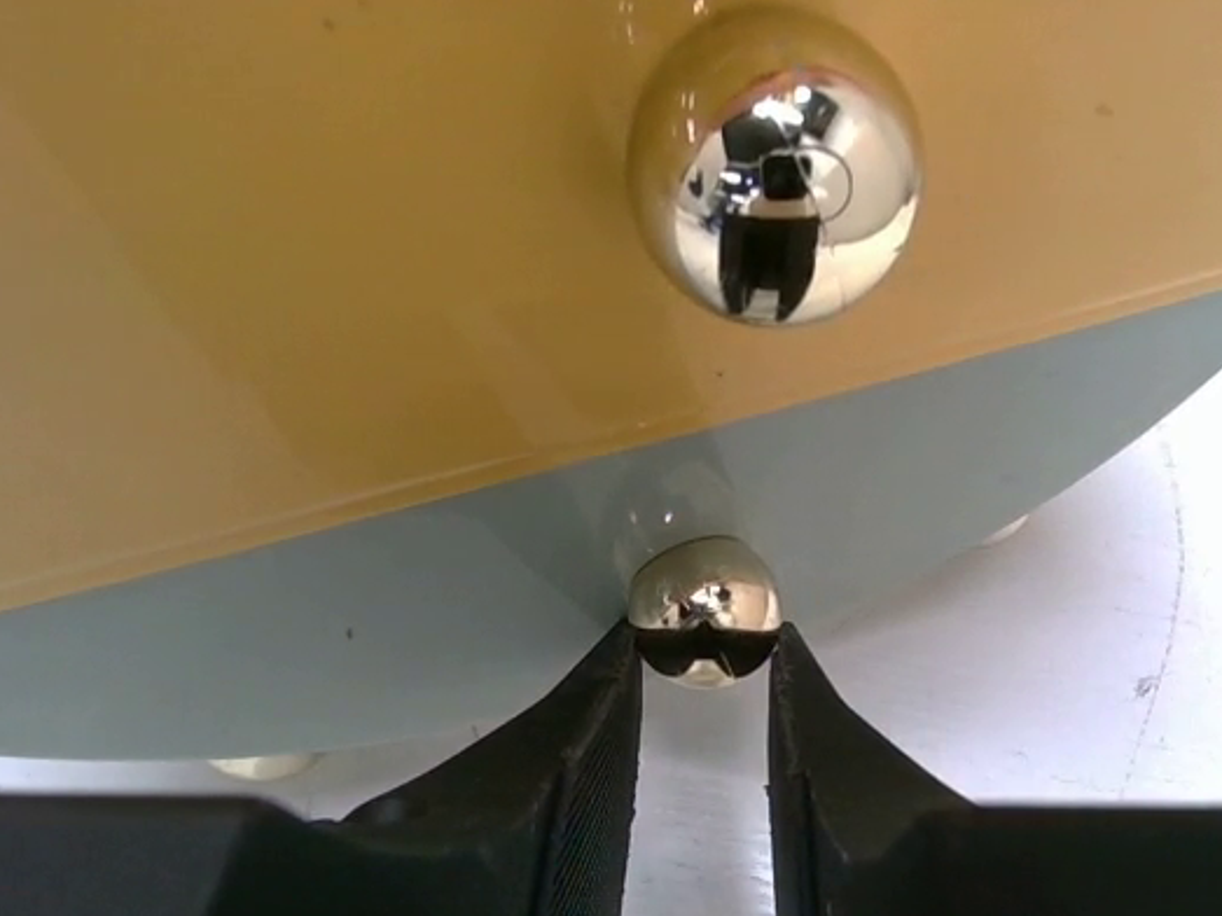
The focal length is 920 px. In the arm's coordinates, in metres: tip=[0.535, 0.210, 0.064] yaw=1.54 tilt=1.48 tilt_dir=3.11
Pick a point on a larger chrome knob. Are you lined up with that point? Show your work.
Larger chrome knob: at (776, 162)
Going straight down, the gripper lands at: (702, 646)
Gap right in the image ≈ 0.004 m
Gap up in the image ≈ -0.003 m
Image right, in the arm's axes = (cos(yaw), sin(yaw)) = (cos(1.54), sin(1.54)) = (0.031, 1.000)
Image up, in the arm's axes = (-sin(yaw), cos(yaw)) = (-1.000, 0.031)
Move = gap right × image right + gap up × image up = 0.004 × (0.031, 1.000) + (-0.003) × (-1.000, 0.031) = (0.003, 0.004) m
New position = tip + move = (0.535, 0.210) + (0.003, 0.004) = (0.538, 0.214) m
Distance to move = √(0.003² + 0.004²) = 0.005 m
Lined up (within 0.02 m)? 0.005 < 0.02, so yes
